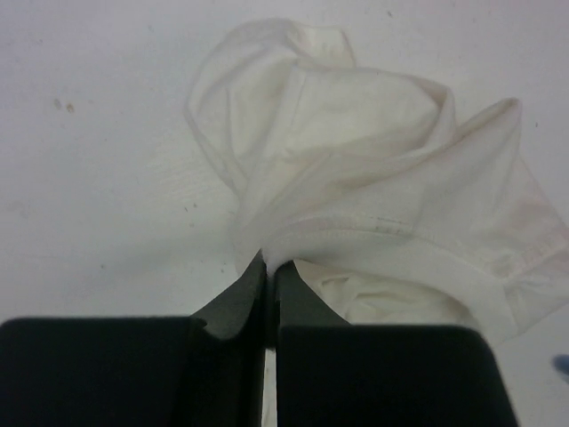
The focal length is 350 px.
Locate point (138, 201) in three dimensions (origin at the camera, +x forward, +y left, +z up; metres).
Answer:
(0.287, 0.126, 0.012)

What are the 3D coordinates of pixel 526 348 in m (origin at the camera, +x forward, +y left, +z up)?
(0.293, -0.202, -0.113)

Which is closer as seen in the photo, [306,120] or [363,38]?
[306,120]

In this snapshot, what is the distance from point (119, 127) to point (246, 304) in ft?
0.821

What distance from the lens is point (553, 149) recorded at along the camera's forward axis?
27.8 cm

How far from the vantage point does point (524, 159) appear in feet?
0.911

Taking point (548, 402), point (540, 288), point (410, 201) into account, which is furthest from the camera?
point (548, 402)

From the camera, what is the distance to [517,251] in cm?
24.3

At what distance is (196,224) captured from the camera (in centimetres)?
28.8

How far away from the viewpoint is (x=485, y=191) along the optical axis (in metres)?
0.236

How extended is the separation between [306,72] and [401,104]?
7.4 centimetres

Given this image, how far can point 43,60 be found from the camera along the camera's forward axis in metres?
0.277

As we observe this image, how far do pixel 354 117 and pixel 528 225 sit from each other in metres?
0.149

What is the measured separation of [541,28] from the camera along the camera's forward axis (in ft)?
0.884

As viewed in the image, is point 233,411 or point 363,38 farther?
point 363,38

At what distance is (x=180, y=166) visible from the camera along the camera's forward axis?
0.284 metres

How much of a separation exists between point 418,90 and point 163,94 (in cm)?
20.0

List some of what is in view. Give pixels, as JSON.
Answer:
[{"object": "t-shirt", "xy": [373, 187]}]
